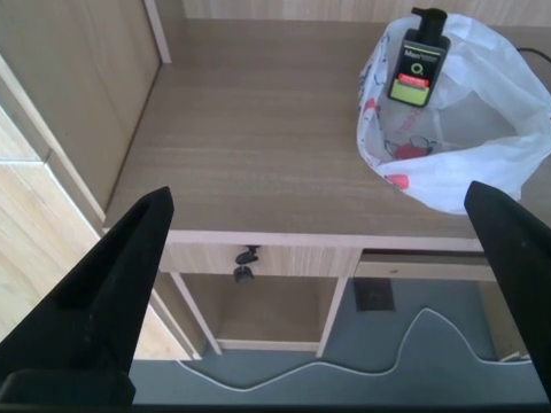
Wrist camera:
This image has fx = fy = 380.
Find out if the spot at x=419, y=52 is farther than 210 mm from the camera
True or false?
True

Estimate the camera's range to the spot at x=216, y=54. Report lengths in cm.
63.7 cm

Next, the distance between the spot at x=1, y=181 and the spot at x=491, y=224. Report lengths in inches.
17.2 in

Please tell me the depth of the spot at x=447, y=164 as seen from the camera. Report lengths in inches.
15.2 in

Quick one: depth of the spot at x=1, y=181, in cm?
38.5 cm

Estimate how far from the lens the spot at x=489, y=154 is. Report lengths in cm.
38.1 cm

